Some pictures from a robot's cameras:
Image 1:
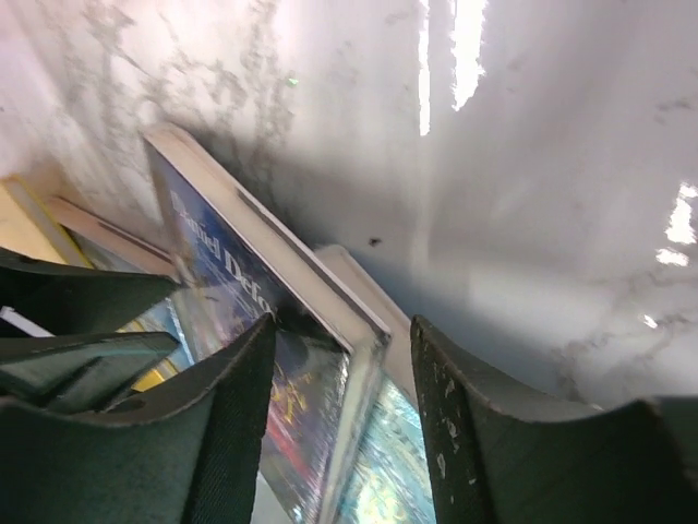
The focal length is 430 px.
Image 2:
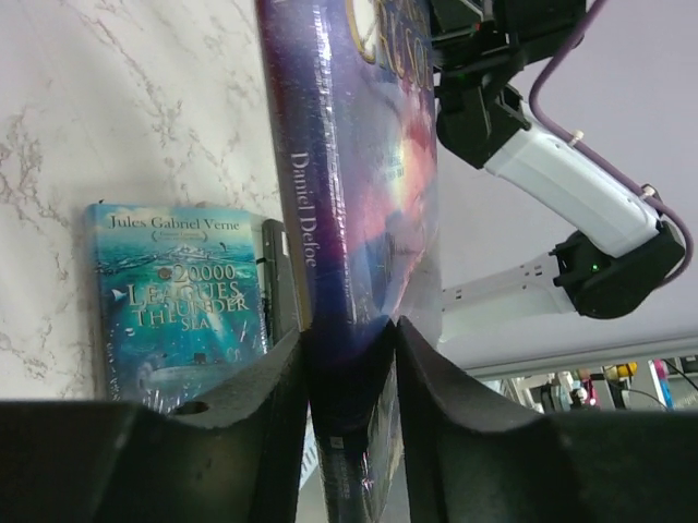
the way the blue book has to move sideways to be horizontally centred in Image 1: right.
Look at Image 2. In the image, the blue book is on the left.
